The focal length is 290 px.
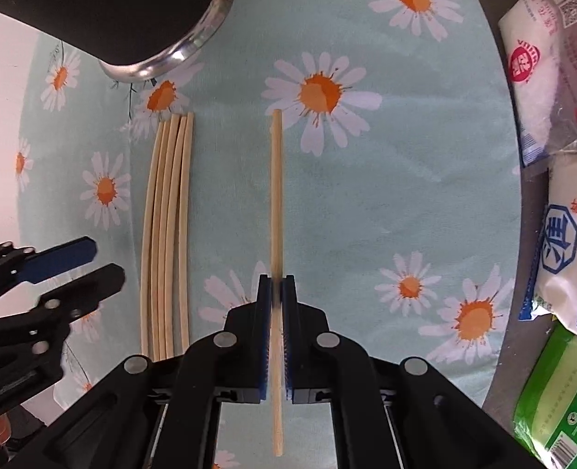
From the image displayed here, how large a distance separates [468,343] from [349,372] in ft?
0.420

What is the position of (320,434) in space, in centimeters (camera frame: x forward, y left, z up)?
(16.9, -2.5, -14.5)

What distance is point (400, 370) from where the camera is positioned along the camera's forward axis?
69mm

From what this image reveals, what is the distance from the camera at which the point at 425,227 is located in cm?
14.1

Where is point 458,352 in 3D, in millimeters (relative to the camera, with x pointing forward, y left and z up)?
(146, -108, -76)

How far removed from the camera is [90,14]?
0.081 m

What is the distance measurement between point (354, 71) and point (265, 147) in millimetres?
66

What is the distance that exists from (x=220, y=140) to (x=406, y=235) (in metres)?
0.115

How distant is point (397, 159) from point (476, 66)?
8.4 cm

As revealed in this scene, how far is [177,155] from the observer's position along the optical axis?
154mm

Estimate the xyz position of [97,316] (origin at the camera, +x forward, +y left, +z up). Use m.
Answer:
(0.185, 0.153, -0.069)

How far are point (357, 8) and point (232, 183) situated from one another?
133mm

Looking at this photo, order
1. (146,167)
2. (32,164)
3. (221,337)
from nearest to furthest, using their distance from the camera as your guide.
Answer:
1. (221,337)
2. (146,167)
3. (32,164)

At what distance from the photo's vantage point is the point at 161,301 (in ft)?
0.554

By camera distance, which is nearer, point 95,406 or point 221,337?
point 95,406

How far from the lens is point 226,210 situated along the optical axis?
0.513 feet

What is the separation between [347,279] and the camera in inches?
5.96

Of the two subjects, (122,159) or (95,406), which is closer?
(95,406)

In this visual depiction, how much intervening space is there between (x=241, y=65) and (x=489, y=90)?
15.1cm

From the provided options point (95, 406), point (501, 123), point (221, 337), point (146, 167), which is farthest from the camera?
point (146, 167)

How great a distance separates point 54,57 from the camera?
165 mm

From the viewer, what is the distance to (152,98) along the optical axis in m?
0.155

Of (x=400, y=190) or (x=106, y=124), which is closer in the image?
(x=400, y=190)
